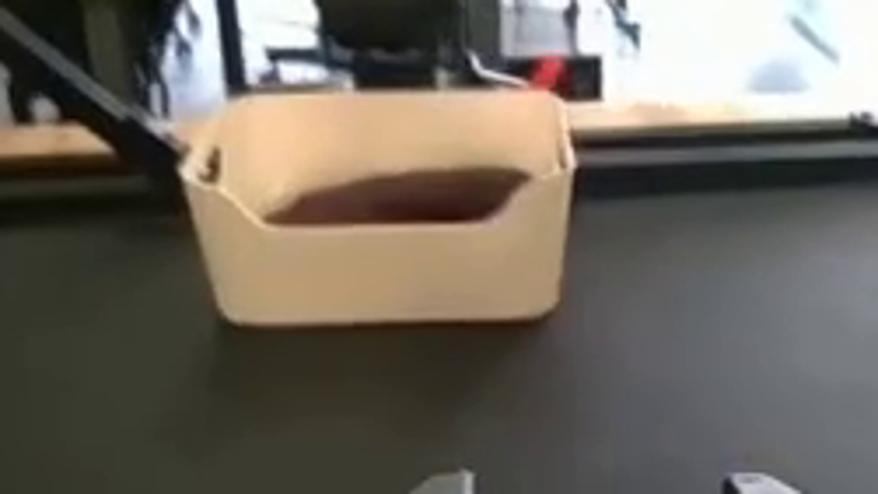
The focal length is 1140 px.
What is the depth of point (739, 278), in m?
0.66
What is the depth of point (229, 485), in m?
0.49
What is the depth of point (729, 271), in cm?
66.8
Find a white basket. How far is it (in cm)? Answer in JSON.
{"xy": [292, 141], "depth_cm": 68.6}
